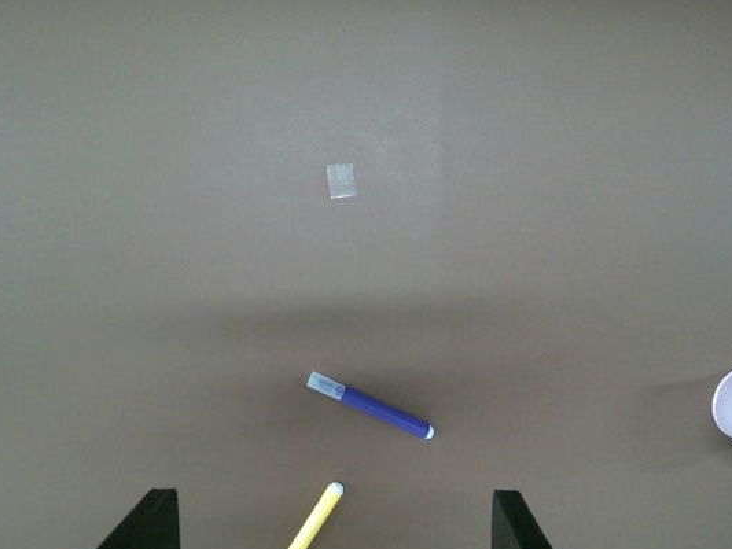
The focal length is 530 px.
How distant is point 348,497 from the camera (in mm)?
523

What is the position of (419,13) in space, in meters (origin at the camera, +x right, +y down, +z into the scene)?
(0.047, -0.231, 0.480)

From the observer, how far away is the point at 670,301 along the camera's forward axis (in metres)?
0.507

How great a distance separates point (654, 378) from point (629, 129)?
0.240 meters

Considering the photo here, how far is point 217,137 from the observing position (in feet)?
1.605

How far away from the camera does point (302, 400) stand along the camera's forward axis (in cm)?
51.3

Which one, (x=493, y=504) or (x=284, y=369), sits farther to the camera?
(x=284, y=369)

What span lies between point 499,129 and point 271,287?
256mm

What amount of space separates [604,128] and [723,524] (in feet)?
1.383

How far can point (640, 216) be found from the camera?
0.499 meters

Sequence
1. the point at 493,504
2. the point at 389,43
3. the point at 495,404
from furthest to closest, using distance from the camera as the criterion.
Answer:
the point at 495,404, the point at 389,43, the point at 493,504

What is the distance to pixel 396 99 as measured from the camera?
48.7cm

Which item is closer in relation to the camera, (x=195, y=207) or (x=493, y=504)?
(x=493, y=504)

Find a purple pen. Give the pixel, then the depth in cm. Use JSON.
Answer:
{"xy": [370, 406], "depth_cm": 50.6}

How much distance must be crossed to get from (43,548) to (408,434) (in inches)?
15.30

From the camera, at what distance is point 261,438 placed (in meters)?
0.516

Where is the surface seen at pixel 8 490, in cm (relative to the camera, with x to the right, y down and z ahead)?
(-35.6, 21.6, 51.8)

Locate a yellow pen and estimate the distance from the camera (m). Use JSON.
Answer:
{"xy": [305, 535], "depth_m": 0.514}

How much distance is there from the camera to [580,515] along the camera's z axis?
0.527 metres
